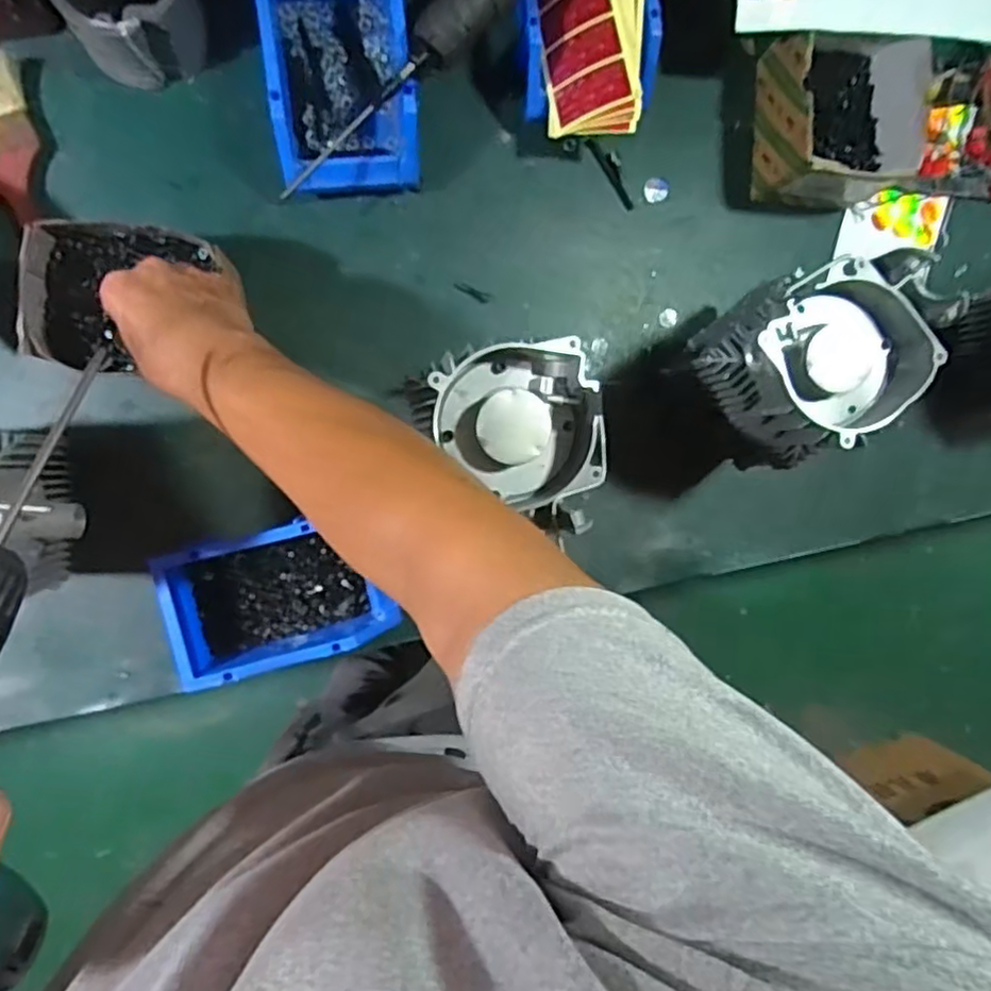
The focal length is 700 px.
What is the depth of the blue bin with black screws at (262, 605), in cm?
60.5
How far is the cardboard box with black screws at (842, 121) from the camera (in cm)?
65.1
